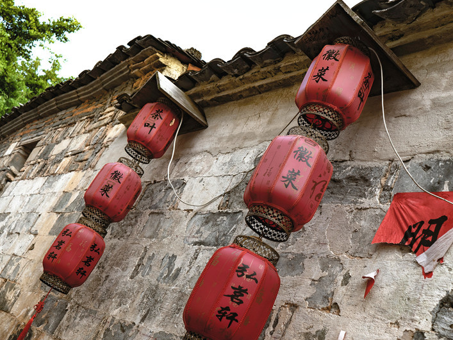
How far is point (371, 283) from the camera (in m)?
2.152
